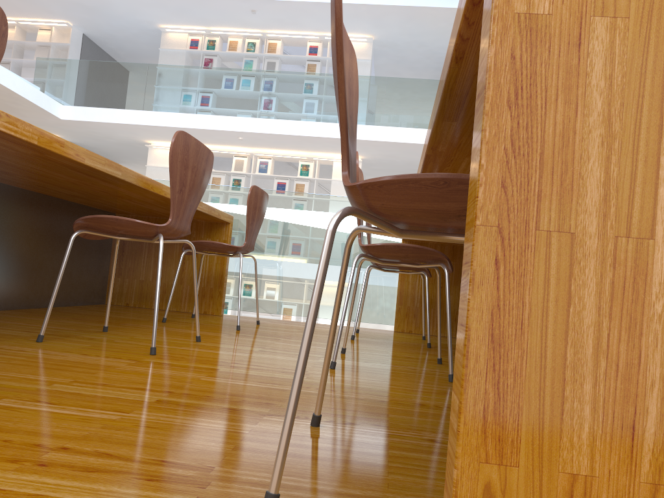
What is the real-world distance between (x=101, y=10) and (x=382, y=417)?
33.1 feet

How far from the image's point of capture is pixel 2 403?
1.00 meters

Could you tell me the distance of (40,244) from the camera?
9.19 feet

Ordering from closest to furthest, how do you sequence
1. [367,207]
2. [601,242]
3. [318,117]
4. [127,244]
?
[601,242], [367,207], [127,244], [318,117]

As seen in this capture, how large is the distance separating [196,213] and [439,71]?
8747mm

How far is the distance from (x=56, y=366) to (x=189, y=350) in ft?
1.73

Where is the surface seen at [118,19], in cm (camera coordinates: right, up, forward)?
(-361, 389, 973)

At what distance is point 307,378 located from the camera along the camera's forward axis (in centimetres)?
155

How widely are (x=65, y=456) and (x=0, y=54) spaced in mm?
722

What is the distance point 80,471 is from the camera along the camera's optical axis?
721 mm

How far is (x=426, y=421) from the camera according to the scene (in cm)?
117

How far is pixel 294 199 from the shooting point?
3.59m

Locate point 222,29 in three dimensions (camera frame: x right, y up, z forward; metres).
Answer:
(-1.85, 3.73, 9.76)

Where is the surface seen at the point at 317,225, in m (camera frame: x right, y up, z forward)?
(-0.09, 0.14, 3.57)

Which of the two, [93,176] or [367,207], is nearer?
[367,207]

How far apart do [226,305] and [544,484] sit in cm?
330

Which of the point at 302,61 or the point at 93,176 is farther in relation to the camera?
the point at 302,61

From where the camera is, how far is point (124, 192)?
2.43m

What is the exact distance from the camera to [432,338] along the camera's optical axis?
3.22 meters

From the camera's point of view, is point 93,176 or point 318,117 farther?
point 318,117

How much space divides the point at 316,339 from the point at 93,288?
1521mm

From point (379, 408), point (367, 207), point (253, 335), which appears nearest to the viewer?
point (367, 207)

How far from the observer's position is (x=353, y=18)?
890 centimetres
